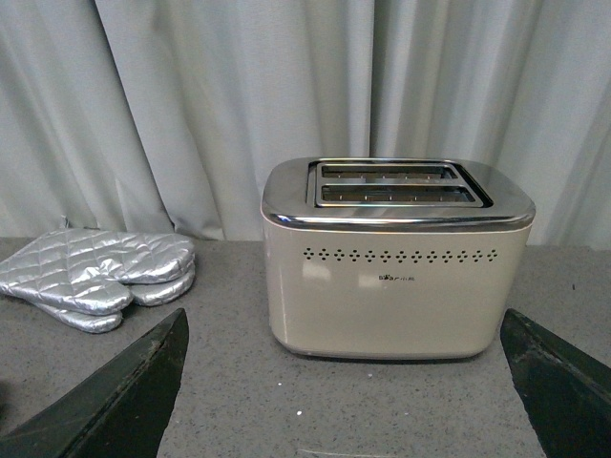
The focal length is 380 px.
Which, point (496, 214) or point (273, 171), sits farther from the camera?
point (273, 171)

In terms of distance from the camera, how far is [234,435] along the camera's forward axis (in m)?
0.342

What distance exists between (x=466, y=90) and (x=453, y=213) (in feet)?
0.943

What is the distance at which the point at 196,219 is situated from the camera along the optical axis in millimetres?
605

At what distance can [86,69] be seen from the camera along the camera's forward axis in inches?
19.20

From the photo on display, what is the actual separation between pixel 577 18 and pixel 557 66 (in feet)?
0.179

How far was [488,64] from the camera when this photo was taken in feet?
1.618

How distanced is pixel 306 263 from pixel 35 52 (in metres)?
0.466

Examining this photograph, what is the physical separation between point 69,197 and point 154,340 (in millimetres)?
646

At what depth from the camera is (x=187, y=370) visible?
0.405 meters

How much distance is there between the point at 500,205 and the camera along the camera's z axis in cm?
33.9

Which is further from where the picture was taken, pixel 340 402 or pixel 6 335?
pixel 6 335

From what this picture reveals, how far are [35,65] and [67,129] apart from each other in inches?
3.45

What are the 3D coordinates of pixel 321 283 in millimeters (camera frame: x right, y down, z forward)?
(14, 47, 353)

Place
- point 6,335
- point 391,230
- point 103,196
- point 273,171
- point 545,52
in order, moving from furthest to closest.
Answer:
1. point 103,196
2. point 545,52
3. point 6,335
4. point 273,171
5. point 391,230

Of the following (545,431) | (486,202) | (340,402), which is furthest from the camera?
(340,402)

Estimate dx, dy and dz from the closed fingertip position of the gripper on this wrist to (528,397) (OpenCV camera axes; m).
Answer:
(0.044, 0.016, -0.012)

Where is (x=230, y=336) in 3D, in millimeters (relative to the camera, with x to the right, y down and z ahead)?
(-89, 122, 448)

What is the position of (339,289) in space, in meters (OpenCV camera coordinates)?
(0.031, 0.052, 0.354)

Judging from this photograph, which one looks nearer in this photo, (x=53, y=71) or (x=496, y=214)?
(x=496, y=214)

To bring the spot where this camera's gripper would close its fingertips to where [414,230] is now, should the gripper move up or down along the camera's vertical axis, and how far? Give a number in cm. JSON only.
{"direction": "up", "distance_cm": 2.5}

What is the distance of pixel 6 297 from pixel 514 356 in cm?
62.6

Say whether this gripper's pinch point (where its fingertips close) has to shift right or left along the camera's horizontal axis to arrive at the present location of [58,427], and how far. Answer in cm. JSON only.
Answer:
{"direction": "left", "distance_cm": 4.8}

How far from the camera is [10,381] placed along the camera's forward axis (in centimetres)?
39.9

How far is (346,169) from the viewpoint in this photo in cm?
42.8

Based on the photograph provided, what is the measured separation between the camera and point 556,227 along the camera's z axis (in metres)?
0.600

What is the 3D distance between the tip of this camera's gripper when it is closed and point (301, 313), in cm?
28.2
